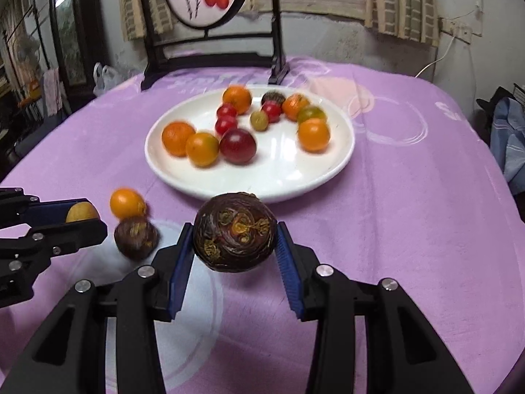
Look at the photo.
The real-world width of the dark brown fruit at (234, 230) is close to 4.2 centimetres.
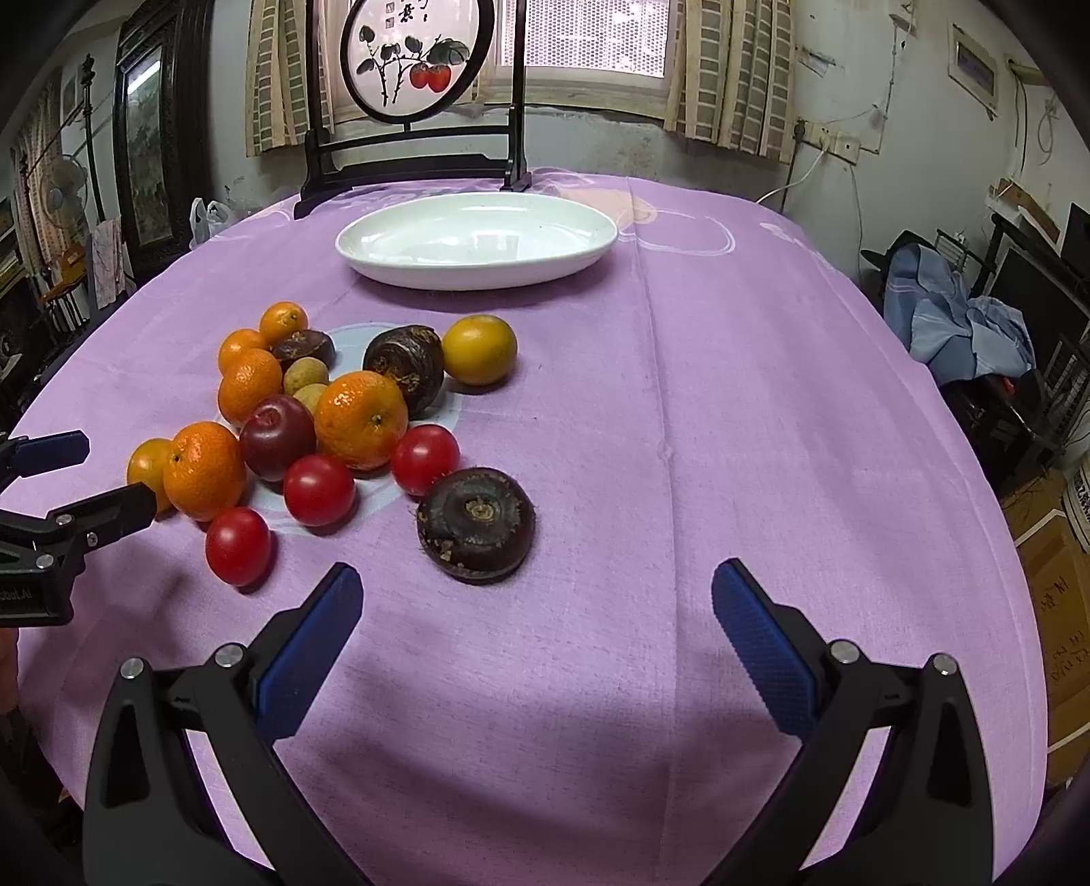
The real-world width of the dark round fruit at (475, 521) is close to 4.2 centimetres.
